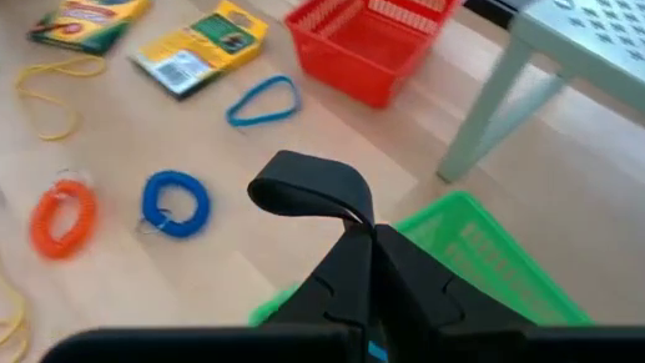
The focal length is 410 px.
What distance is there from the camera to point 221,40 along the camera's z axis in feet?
1.28

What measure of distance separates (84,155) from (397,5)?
1.086 feet

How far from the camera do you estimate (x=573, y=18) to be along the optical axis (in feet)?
0.66

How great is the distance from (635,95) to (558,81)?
25.4 centimetres

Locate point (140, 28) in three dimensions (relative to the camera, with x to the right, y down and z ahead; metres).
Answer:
(-0.183, -0.154, 0.409)

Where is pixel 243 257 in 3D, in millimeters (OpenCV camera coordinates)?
(-54, 52, 281)

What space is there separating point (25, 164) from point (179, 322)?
0.583ft

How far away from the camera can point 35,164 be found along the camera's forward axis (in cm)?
31.2

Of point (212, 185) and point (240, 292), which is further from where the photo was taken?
point (212, 185)

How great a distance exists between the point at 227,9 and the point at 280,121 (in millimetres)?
153

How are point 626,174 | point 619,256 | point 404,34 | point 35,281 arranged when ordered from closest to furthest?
point 35,281 < point 619,256 < point 626,174 < point 404,34

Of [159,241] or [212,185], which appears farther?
[212,185]

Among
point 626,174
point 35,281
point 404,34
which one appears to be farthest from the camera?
point 404,34

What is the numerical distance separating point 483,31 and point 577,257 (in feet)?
0.89

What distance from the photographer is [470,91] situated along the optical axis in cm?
38.9

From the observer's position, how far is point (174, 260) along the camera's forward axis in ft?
0.91

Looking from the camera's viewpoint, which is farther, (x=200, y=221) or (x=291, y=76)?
(x=291, y=76)

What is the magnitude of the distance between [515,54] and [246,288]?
215 mm

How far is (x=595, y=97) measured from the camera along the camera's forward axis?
1.300ft

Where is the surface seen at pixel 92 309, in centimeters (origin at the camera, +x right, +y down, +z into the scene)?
(-14.1, 7.9, 25.5)

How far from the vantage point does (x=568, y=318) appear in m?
0.21

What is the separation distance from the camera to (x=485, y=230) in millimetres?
244

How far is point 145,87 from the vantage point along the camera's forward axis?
0.36 m
